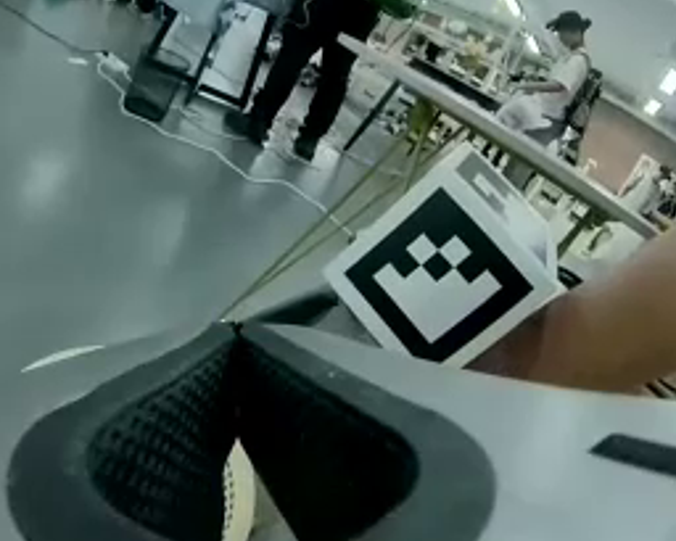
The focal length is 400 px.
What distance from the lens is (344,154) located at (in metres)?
2.622

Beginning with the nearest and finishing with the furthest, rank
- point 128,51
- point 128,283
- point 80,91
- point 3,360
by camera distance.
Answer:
point 3,360 → point 128,283 → point 80,91 → point 128,51

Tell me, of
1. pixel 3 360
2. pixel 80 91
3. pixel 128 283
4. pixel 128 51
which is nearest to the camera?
pixel 3 360

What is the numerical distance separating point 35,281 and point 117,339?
0.721 ft

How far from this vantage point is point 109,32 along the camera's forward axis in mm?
2149

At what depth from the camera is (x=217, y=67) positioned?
2.904 meters

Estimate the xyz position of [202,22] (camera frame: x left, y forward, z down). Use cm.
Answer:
(58.4, 147.9, -109.8)

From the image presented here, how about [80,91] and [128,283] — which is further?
[80,91]

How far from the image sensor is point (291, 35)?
1.753 metres

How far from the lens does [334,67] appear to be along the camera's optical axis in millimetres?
1945

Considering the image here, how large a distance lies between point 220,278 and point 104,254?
32.2 cm

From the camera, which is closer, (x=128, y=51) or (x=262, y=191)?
(x=262, y=191)

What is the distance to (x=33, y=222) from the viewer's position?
2.656 ft

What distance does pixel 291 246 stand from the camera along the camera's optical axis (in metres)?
1.290

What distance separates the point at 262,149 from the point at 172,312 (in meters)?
1.287

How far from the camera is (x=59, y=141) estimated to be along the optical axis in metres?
1.068

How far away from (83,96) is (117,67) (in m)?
0.531

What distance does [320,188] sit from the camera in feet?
6.447

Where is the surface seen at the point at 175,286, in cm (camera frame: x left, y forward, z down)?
(39.8, 97.4, 5.5)

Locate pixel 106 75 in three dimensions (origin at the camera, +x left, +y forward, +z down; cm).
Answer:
(116.3, 162.5, -94.5)

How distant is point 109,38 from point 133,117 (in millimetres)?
1248

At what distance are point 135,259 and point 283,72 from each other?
1359 mm
